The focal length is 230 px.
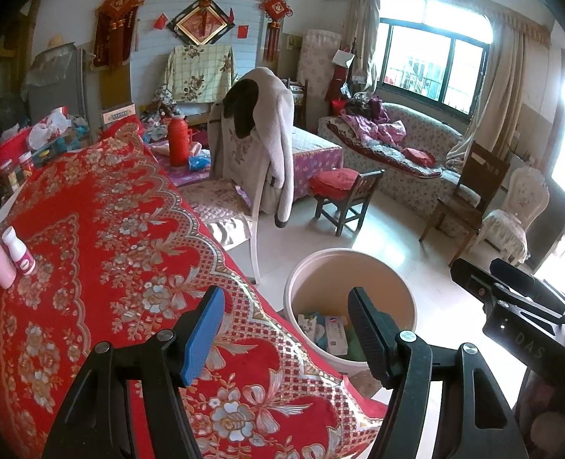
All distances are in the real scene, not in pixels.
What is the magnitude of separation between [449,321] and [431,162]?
169.9 cm

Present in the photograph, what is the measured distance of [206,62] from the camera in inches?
84.40

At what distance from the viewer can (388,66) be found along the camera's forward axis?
2.608 metres

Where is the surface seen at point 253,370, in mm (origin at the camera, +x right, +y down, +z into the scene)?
(-36, 170, 240)

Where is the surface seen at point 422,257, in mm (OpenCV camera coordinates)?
(1090, 210, 1551)

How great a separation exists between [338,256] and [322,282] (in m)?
0.082

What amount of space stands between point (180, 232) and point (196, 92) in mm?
2705

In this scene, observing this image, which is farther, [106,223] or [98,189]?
[98,189]

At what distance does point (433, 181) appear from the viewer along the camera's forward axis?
174.8 cm

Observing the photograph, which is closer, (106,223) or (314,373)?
(314,373)

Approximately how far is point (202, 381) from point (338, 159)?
6.483 feet

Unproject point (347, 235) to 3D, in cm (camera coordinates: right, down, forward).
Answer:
(48.5, 4.0, 166.9)

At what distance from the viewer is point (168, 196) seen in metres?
0.504

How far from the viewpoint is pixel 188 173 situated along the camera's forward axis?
124.6 centimetres

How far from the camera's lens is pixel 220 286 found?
0.332 m

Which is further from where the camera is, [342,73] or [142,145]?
[342,73]

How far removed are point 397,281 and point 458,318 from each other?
122.8 centimetres

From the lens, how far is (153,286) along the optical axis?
313 millimetres

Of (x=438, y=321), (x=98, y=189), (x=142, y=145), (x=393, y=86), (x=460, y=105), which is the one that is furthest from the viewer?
(x=393, y=86)

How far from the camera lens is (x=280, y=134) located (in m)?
0.705

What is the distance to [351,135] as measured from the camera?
2.332m

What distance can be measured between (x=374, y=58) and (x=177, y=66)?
2651 mm

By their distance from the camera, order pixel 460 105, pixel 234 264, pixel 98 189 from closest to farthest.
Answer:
pixel 234 264, pixel 98 189, pixel 460 105
